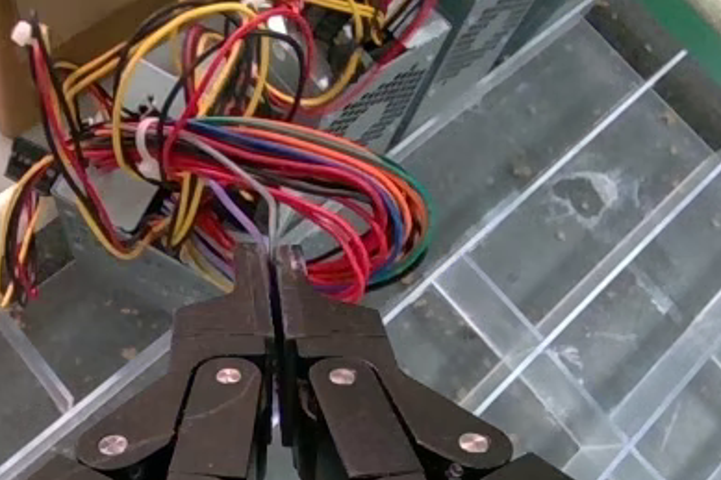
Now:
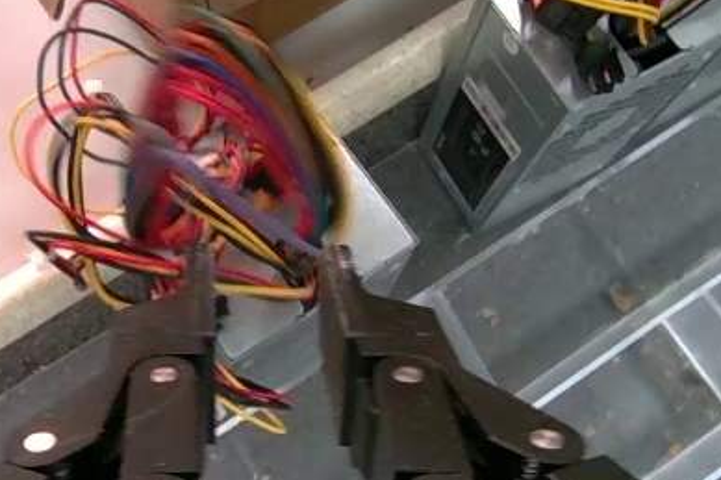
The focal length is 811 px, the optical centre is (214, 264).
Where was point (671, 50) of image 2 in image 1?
[400, 50]
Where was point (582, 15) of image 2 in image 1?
[331, 22]
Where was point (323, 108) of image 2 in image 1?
hidden
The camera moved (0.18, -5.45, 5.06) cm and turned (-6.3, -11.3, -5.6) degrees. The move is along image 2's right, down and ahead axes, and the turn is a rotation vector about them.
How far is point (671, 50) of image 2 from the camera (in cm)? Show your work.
Same point in image 1: (400, 50)
Lens distortion: small
Without the rotation = (400, 50) rotated by (6.3, 11.3, 5.6) degrees = (617, -38)
Parallax in y = -38 - 50 = -88 px
Pixels from centre = -38 - 264 = -302 px
Depth = (focal length · move down - pixels from centre · move ahead) / parallax = (811 · (-5.45) - (-302) · 5.06) / (-88) = (-4419.95 - (-1528.12)) / (-88) = -2891.83 / (-88) = 32.9 cm
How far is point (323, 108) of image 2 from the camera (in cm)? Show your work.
Same point in image 1: hidden, so can't triangulate
Depth ≈ 41.2 cm
